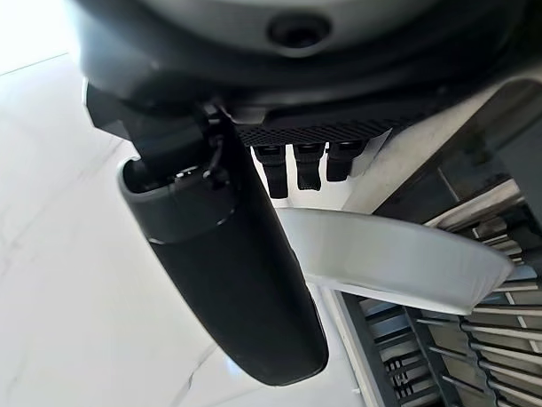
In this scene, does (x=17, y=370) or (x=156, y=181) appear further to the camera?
(x=17, y=370)

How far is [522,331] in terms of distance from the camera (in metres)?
0.198

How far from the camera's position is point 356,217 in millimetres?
128

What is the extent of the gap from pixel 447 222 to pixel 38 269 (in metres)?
0.637

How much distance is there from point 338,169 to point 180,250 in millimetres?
107

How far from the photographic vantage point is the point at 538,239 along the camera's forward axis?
0.460ft

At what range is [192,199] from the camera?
0.062 m

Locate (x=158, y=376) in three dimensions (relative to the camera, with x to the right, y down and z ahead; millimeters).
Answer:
(-194, 296, 449)

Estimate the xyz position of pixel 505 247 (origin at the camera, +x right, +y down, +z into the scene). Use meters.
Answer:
(0.132, 0.025, 0.150)

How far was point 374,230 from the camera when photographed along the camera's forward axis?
0.123m

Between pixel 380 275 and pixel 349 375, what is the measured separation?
42.3cm

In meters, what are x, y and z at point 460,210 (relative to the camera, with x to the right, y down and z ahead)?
(0.095, 0.003, 0.134)

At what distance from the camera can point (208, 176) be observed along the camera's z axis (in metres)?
0.061

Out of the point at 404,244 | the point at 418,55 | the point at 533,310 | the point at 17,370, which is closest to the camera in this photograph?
the point at 418,55

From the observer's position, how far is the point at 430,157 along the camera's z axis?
0.106 m

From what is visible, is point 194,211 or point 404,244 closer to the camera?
point 194,211

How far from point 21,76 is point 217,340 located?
86.0cm

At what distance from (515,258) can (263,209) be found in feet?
0.540

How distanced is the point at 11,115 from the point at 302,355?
82.2 centimetres

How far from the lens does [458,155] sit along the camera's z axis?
10.2 centimetres

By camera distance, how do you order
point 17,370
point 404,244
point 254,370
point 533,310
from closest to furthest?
point 254,370 → point 404,244 → point 533,310 → point 17,370

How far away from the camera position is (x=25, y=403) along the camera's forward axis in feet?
1.365
